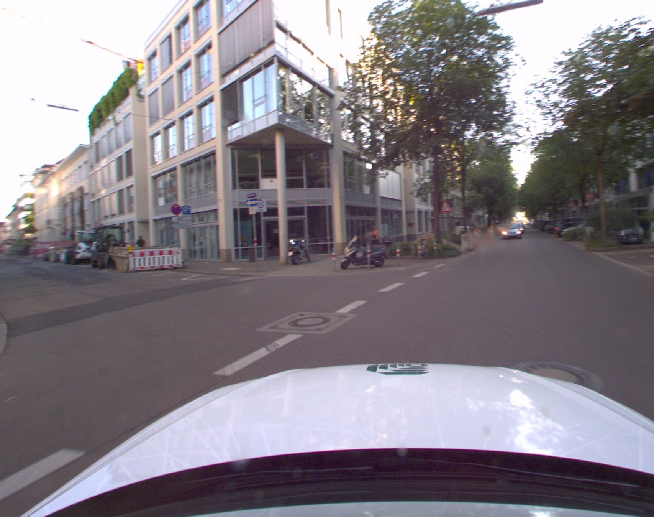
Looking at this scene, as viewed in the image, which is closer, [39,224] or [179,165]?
[179,165]

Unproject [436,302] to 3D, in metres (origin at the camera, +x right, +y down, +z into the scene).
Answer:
(2.15, 0.84, 7.00)

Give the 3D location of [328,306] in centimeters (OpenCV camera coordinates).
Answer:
(9, 91, 754)

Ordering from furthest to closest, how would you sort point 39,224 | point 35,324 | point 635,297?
point 39,224, point 35,324, point 635,297

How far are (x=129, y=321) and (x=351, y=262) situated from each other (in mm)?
9163

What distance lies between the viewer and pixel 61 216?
67622mm

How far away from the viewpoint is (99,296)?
12139 mm

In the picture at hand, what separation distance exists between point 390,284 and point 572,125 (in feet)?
21.3

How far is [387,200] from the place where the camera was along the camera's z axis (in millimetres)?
30196

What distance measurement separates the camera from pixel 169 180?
95.4 feet

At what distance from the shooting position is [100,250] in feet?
83.2

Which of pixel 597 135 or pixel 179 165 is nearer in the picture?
pixel 597 135

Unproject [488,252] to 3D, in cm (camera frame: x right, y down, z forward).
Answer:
(893, -28, 1932)

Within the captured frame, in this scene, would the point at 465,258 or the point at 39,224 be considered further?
the point at 39,224

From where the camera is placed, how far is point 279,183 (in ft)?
61.6

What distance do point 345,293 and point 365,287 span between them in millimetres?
983

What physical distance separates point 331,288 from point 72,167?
6128cm

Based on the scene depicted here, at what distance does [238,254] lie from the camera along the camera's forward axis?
73.5 feet

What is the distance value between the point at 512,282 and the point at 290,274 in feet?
29.5

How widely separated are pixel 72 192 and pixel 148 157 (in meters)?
34.4

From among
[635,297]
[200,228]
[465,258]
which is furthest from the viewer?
[200,228]

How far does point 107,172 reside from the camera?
4257 centimetres

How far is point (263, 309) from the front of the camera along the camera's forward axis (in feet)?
26.2
